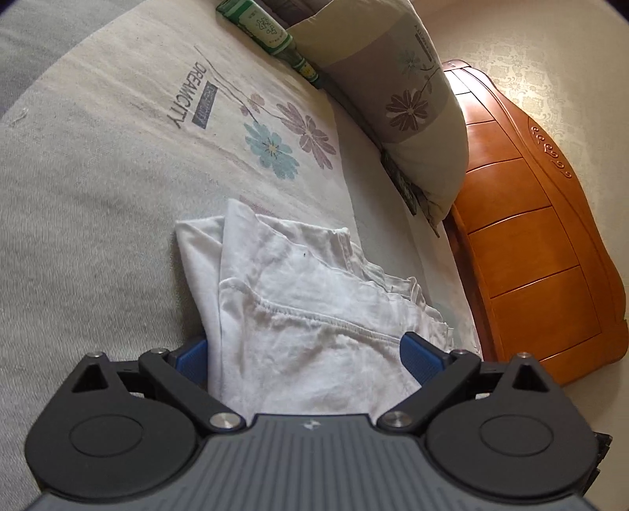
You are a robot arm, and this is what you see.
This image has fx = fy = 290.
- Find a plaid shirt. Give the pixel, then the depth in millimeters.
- can't see any plaid shirt
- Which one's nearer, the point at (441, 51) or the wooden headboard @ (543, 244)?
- the wooden headboard @ (543, 244)
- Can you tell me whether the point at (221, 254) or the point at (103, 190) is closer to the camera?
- the point at (103, 190)
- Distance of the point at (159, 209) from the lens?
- 140 millimetres
